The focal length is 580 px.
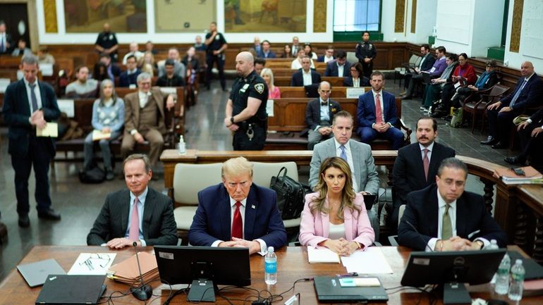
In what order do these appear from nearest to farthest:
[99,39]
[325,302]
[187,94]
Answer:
[325,302] → [187,94] → [99,39]

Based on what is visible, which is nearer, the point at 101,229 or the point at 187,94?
the point at 101,229

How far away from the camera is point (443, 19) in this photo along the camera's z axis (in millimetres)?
15156

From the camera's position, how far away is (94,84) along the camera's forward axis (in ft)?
31.1

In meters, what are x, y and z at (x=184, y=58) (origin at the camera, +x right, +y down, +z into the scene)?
(-2.19, -2.36, 14.55)

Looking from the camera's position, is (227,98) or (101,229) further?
(227,98)

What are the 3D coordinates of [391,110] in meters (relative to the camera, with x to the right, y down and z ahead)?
(1.61, -0.57, 7.78)

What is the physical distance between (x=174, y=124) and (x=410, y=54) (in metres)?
11.2

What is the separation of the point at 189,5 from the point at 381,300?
51.4 ft

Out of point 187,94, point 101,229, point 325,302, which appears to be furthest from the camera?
point 187,94

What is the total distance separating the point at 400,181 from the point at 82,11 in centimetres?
1481

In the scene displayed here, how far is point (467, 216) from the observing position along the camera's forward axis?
3.74 meters

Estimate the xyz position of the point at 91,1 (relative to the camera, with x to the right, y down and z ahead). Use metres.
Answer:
(-5.36, -4.49, 17.23)

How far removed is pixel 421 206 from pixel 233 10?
1478 centimetres

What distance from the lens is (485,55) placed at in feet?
42.7

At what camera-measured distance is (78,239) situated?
5.68 metres

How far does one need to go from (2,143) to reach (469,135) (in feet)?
26.6

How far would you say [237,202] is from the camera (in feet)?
12.6

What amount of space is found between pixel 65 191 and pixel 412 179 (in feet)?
14.6

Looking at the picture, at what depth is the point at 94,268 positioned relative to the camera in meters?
3.36

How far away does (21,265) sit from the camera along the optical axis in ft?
11.0

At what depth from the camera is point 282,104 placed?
8195mm

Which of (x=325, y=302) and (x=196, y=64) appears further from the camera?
(x=196, y=64)
